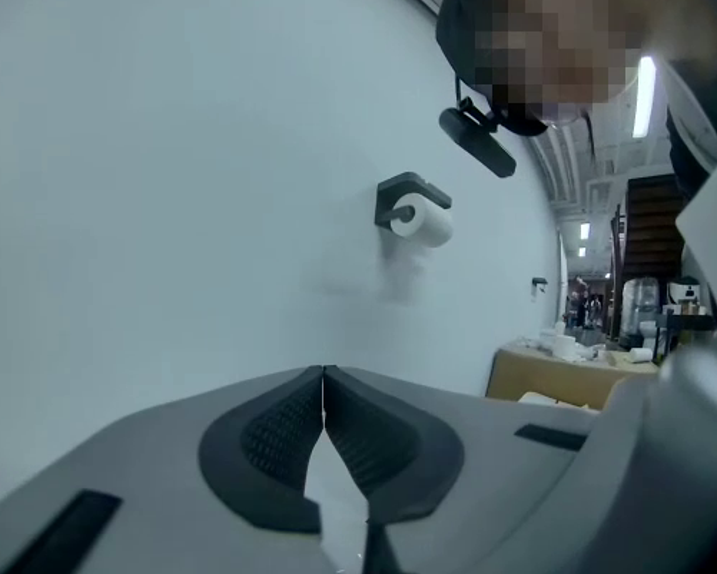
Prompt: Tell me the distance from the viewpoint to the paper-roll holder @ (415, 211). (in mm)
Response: 406 millimetres

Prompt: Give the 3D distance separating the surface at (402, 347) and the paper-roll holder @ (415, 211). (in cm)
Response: 33.3 centimetres

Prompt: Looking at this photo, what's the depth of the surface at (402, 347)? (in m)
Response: 0.555 metres

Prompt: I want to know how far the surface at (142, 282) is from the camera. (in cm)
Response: 21.5 centimetres

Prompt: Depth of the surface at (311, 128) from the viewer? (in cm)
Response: 35.9 centimetres

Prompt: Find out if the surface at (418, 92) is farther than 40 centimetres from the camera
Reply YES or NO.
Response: YES

